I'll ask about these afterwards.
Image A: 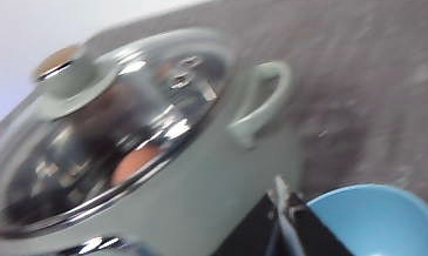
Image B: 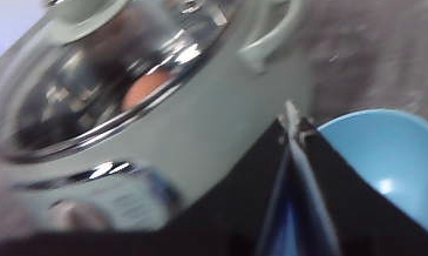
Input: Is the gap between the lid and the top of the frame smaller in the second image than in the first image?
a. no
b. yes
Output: b. yes
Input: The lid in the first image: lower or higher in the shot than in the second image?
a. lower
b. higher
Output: a. lower
